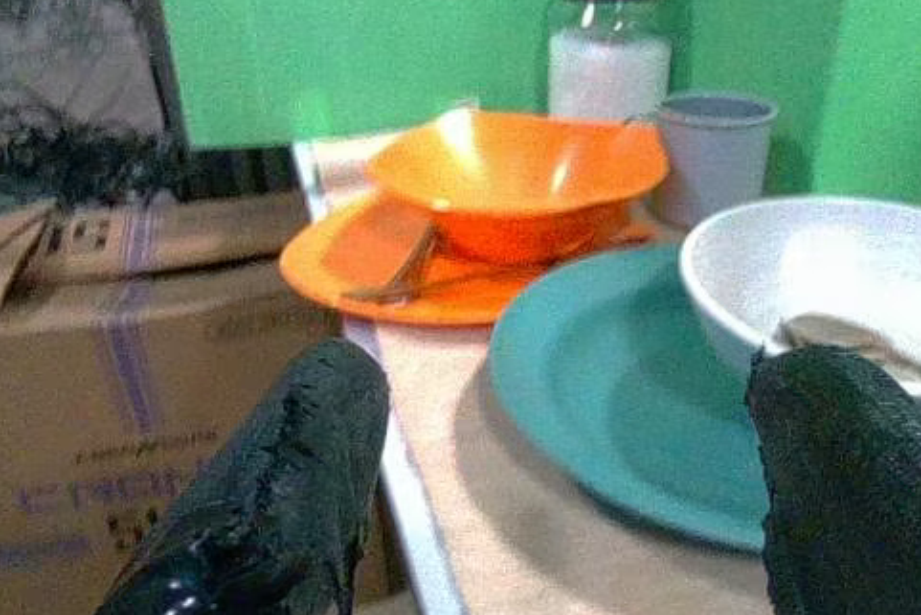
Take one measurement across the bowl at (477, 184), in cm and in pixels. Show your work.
Real span ≈ 16.3 cm
Edges: (371, 177), (638, 196)
Apparent span = √((638 - 371)² + (196 - 177)²) = 268 px
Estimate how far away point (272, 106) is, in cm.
73.9
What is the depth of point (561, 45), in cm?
68.2
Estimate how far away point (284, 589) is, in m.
0.063
